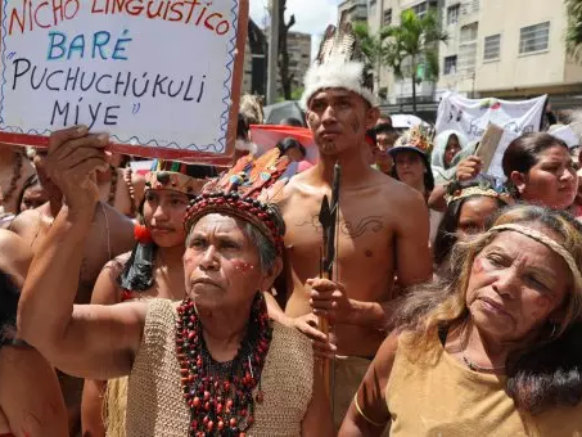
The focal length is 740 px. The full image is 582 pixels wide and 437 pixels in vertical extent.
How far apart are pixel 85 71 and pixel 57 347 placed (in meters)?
0.83

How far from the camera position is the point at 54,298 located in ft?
6.65

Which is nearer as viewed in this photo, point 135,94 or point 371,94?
point 135,94

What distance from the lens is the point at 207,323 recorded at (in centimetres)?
234

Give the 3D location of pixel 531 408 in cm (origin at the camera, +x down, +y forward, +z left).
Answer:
(55, 219, -69)

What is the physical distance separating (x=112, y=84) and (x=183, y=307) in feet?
2.39

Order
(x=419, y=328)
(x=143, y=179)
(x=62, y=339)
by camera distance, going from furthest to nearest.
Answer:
(x=143, y=179), (x=419, y=328), (x=62, y=339)

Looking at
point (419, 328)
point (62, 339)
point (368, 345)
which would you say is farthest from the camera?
point (368, 345)

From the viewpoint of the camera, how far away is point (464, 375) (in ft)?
7.56

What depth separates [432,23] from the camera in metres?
43.2

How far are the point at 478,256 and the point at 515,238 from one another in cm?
14

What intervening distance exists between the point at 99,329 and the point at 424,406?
1.01m

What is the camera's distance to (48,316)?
2025 millimetres

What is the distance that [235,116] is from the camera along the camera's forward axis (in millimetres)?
2295

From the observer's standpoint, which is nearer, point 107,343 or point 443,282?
point 107,343

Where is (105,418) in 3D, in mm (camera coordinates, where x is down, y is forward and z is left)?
(723, 2666, 669)

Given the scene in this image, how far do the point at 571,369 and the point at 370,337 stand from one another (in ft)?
4.72

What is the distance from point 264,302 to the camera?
2.46 m

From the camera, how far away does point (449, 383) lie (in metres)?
2.31

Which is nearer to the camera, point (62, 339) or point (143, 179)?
point (62, 339)

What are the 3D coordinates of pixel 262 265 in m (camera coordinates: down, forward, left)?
(0.15, 2.35, 0.09)

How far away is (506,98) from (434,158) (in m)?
28.9

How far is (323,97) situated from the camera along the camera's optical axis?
3.70 meters
